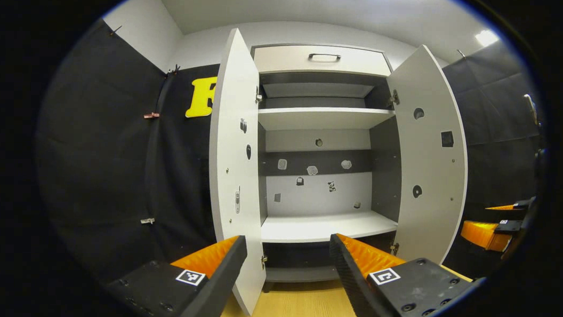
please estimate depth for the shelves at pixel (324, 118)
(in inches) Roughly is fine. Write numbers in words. Twenty-three inches
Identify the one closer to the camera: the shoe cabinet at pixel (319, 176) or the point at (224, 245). The point at (224, 245)
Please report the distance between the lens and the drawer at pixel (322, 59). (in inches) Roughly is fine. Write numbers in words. Nineteen inches
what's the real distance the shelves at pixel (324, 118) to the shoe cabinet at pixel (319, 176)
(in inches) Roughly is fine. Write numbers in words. Twelve inches
